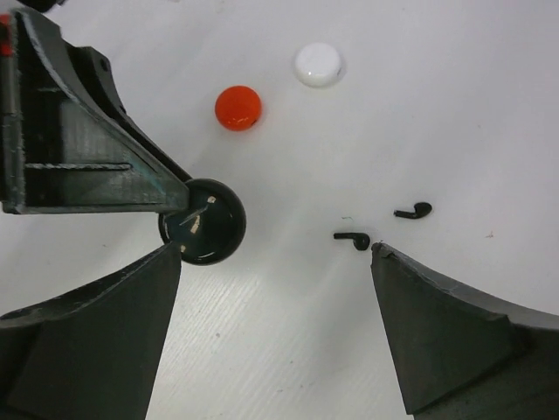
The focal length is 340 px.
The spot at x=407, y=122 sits 13.3 in from the camera.
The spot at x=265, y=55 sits 15.1 in from the camera.
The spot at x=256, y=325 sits 11.9 in from the camera.
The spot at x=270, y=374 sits 11.4 in from the camera.
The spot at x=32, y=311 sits 3.1 in from the camera.
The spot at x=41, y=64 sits 6.7 in from the camera.
